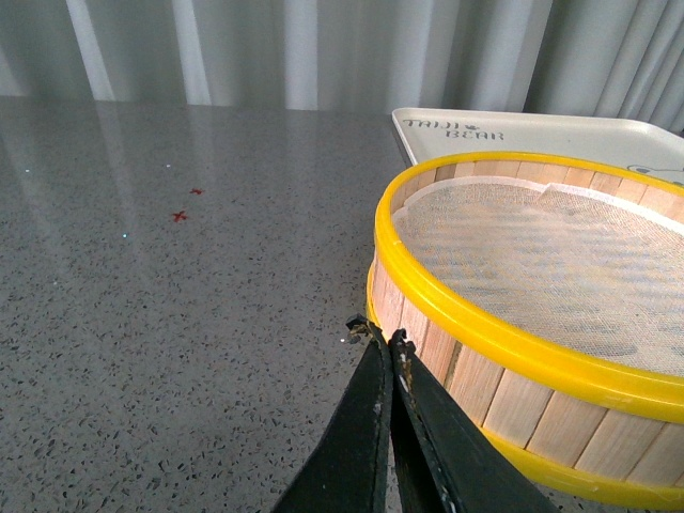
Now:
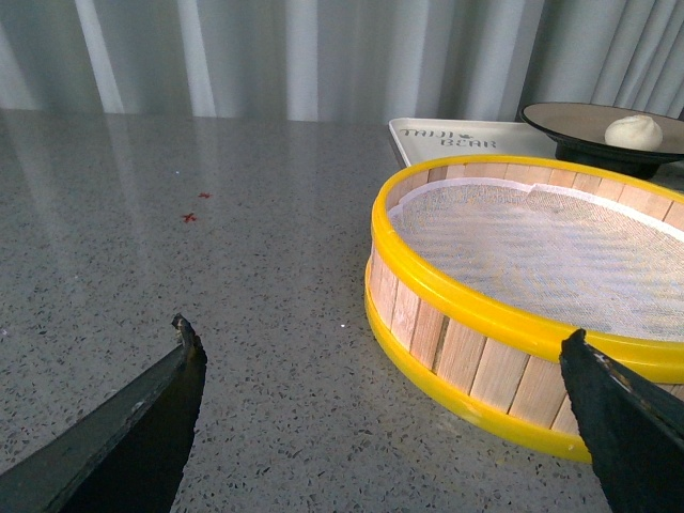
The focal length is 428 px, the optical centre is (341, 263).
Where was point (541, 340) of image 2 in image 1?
[566, 375]
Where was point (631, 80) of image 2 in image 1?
[645, 69]
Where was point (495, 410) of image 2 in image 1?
[511, 445]
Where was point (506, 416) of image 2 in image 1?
[523, 451]
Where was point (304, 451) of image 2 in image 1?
hidden
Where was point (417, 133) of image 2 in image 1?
[421, 123]
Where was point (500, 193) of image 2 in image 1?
[512, 193]
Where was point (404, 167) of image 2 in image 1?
[408, 162]
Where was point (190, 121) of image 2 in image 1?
[184, 109]
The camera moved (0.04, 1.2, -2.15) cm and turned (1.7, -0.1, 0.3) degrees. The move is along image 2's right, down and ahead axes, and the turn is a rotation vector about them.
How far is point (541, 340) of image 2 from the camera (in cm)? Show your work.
Same point in image 1: (566, 375)
Lens distortion: small
With the camera's turn undone = (566, 375) rotated by (-1.7, 0.1, -0.3) degrees = (569, 388)
Disparity in y = 388 - 340 = 48 px
Pixels from centre = 388 - 263 = 125 px
Depth = (focal length * move down - pixels from centre * move ahead) / disparity = (428 * 1.2 - 125 * (-2.15)) / 48 = (513.6 - (-268.75)) / 48 = 782.35 / 48 = 16.3 cm
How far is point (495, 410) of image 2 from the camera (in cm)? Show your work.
Same point in image 1: (511, 445)
Lens distortion: small
With the camera's turn undone = (511, 445) rotated by (-1.7, 0.1, -0.3) degrees = (515, 459)
Disparity in y = 459 - 410 = 49 px
Pixels from centre = 459 - 263 = 196 px
Depth = (focal length * move down - pixels from centre * move ahead) / disparity = (428 * 1.2 - 196 * (-2.15)) / 49 = (513.6 - (-421.4)) / 49 = 935 / 49 = 19.1 cm
